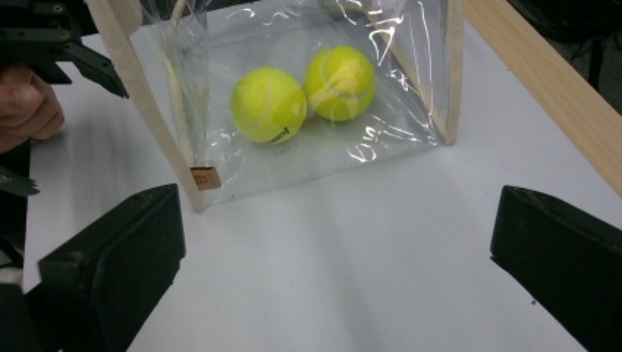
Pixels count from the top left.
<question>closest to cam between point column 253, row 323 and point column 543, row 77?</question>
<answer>point column 253, row 323</answer>
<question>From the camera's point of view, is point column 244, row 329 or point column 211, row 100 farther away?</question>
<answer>point column 211, row 100</answer>
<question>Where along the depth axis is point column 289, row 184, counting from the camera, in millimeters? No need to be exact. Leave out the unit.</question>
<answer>287</answer>
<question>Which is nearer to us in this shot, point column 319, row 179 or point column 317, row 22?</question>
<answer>point column 319, row 179</answer>
